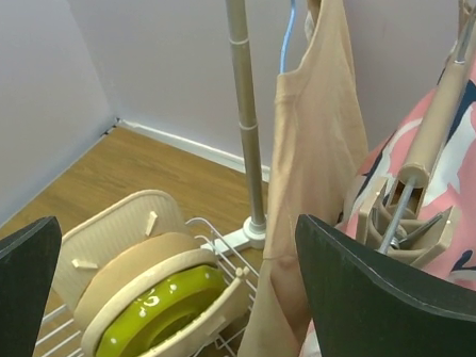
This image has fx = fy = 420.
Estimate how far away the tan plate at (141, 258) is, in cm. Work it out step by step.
True size ≈ 16.6 cm
Edges: (75, 310), (182, 233)
Size in the image = sqrt((182 - 75)^2 + (310 - 233)^2) = 132 px
Distance from the camera = focal length * true size / size in the image = 420 * 16.6 / 132 = 52.8 cm
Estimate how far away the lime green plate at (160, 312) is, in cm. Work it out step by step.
True size ≈ 18.0 cm
Edges: (96, 356), (220, 271)
Size in the image = sqrt((220 - 96)^2 + (356 - 271)^2) = 150 px
Distance from the camera = focal length * true size / size in the image = 420 * 18.0 / 150 = 50.4 cm
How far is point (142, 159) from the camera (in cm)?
95.5
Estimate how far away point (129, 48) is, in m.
0.89
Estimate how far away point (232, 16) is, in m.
0.45
